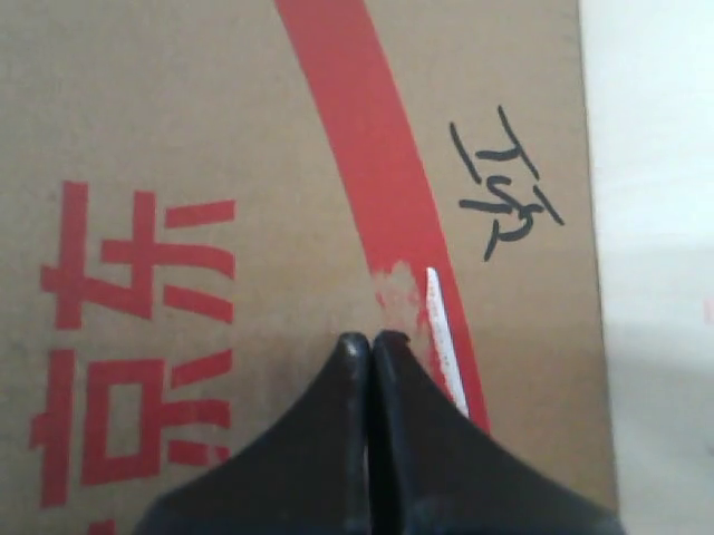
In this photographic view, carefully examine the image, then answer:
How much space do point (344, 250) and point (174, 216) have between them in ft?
0.12

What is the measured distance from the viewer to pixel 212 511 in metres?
0.05

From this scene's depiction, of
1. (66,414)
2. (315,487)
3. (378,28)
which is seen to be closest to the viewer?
(315,487)

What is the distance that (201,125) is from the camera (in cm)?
11.3

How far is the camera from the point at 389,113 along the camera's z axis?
13.8 centimetres

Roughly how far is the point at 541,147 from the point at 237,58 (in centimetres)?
9.3

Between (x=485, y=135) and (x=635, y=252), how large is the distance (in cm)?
5.8

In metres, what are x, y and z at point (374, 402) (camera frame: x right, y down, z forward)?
(0.003, 0.029, 0.102)

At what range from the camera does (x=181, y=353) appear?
105mm

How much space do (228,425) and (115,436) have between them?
20 mm

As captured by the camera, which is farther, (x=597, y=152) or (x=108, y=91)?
(x=597, y=152)

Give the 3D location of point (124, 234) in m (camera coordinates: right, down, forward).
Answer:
(-0.043, -0.002, 0.103)

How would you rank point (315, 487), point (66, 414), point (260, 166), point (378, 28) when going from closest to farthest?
1. point (315, 487)
2. point (66, 414)
3. point (260, 166)
4. point (378, 28)

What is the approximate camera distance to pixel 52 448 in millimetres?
93

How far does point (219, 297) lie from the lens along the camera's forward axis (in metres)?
0.11

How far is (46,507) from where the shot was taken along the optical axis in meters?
0.09

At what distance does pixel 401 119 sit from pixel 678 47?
0.278 ft

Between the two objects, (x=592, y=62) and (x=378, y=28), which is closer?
(x=378, y=28)

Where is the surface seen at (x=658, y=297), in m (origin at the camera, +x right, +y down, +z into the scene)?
(0.086, 0.014, 0.158)

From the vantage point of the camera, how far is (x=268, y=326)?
11.5 cm

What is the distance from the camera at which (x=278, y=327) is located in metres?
0.12

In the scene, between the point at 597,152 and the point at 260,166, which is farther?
the point at 597,152

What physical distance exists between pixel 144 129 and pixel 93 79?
0.01 metres
